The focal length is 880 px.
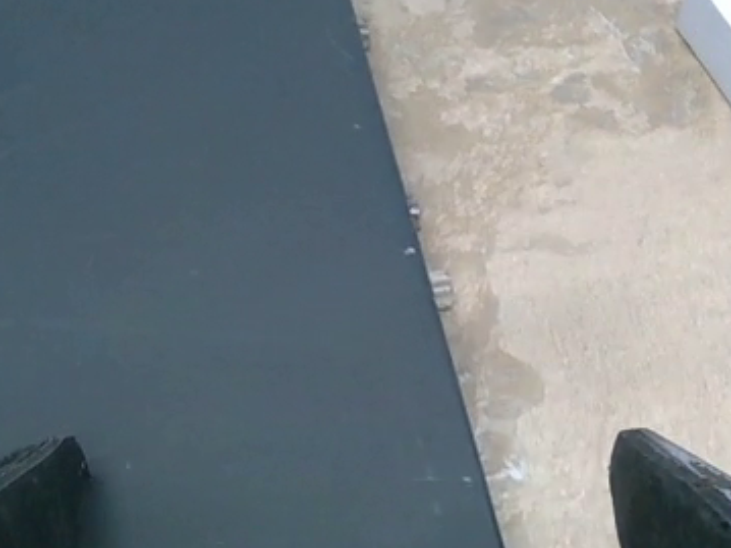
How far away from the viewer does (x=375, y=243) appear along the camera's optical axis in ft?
0.60

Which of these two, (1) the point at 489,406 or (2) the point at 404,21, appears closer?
(1) the point at 489,406

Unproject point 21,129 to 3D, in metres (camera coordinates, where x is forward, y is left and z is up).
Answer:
(0.206, 0.079, 0.033)

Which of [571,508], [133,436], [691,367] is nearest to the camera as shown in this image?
[133,436]

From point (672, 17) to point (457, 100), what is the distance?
87 mm

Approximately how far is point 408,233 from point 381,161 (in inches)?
0.83

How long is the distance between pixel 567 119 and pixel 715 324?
81mm

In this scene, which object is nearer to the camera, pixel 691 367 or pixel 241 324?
pixel 241 324

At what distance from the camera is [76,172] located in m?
0.20

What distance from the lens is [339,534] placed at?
146mm

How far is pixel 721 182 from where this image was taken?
25.2 centimetres

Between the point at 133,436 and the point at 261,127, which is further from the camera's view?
the point at 261,127

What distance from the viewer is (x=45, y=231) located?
0.19 m

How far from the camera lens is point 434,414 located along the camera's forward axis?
0.16 m

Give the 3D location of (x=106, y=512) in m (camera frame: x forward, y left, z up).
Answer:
(0.149, 0.044, -0.041)

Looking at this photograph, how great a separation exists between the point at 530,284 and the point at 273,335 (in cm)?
8.7

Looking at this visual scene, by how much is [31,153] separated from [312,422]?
9.5cm

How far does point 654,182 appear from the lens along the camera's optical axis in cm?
25.2

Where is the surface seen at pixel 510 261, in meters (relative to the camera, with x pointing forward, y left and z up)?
(0.236, -0.039, 0.003)

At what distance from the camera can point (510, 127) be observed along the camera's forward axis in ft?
0.87

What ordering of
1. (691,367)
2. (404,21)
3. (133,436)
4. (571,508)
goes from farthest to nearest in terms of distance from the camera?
(404,21) > (691,367) > (571,508) > (133,436)

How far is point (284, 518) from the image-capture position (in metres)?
0.15

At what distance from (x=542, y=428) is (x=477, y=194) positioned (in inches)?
2.95
